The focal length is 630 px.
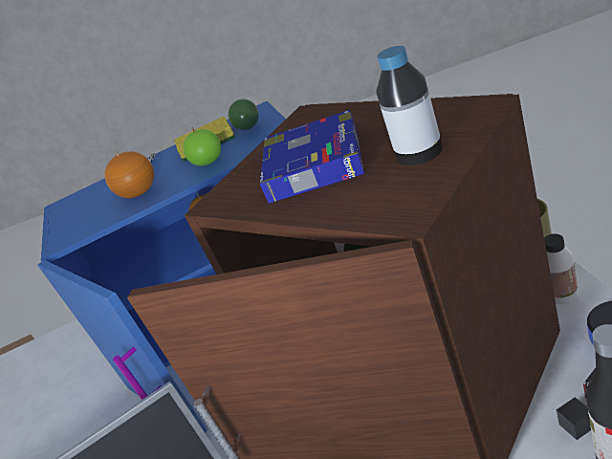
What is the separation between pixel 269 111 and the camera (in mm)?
1232

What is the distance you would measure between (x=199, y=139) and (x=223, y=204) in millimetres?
332

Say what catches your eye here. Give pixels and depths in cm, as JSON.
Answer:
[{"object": "ball", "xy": [243, 114], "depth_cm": 115.5}, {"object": "bottle", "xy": [561, 270], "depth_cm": 96.6}, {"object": "box", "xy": [311, 157], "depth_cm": 74.4}]

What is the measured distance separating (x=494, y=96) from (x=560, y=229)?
197.8 cm

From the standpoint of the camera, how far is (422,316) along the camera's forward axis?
2.092 ft

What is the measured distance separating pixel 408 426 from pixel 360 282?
0.747 feet

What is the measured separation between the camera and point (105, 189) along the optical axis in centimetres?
119.4

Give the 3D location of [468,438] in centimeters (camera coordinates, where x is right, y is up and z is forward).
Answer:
(18.9, -24.4, 74.1)

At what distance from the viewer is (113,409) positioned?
3.836 ft

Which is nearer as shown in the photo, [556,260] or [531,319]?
[531,319]

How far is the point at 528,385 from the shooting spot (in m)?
0.868

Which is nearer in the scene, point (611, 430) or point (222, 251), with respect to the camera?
point (611, 430)

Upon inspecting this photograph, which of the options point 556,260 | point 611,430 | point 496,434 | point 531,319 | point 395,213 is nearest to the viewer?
point 395,213

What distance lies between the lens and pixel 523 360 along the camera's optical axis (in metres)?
0.844

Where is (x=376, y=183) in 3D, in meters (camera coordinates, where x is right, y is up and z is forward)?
(0.078, 0.051, 0.704)

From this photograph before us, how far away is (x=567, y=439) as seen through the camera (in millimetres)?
820

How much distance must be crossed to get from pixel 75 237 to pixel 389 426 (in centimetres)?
62.4

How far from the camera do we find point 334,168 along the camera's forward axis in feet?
2.376
